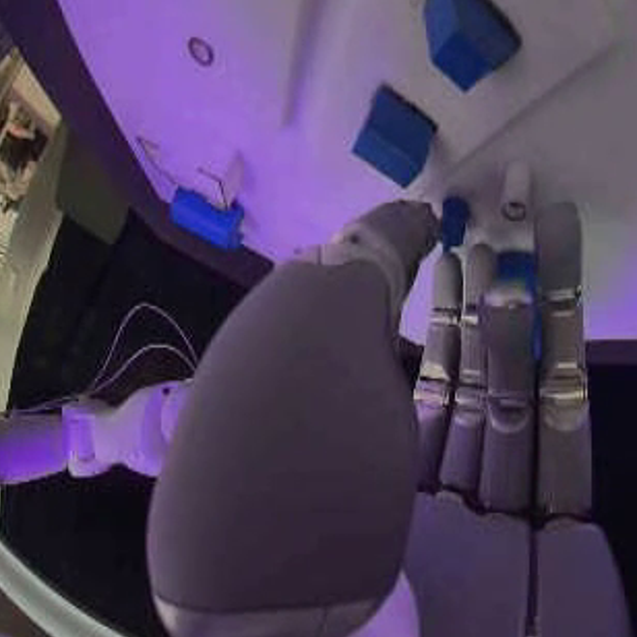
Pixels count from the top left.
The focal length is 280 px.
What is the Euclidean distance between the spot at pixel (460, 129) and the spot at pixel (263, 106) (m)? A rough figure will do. 0.08 metres
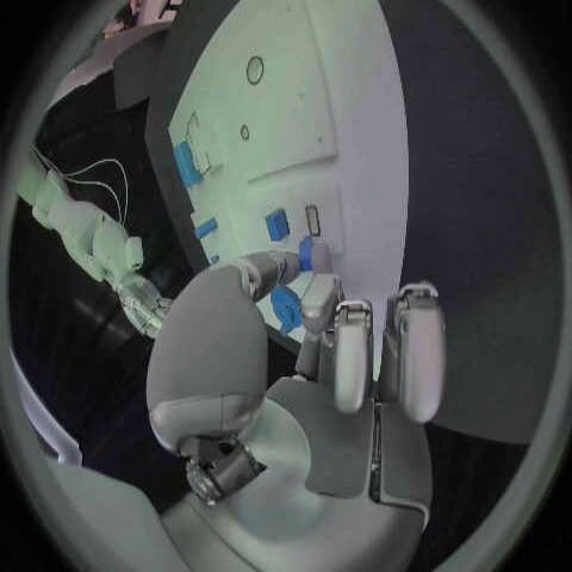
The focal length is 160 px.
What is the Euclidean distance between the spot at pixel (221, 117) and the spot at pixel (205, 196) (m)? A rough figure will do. 0.13 metres
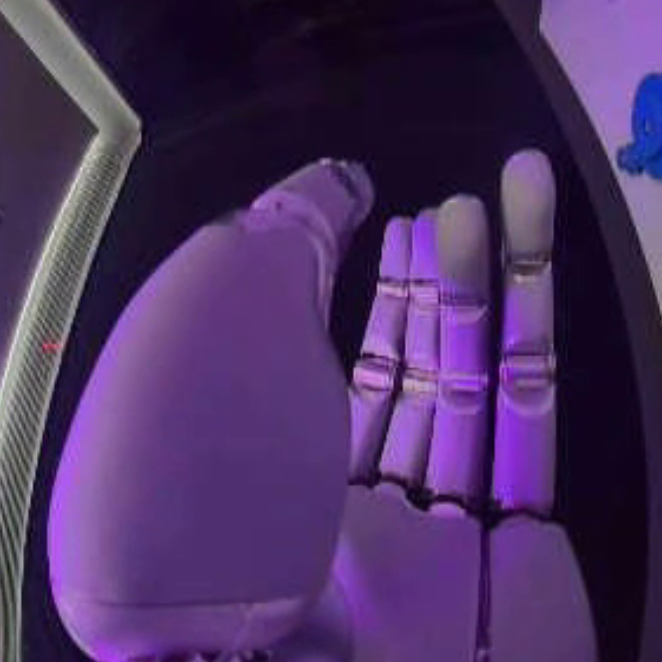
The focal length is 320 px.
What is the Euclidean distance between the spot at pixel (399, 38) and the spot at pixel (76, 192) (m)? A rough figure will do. 1.43 metres
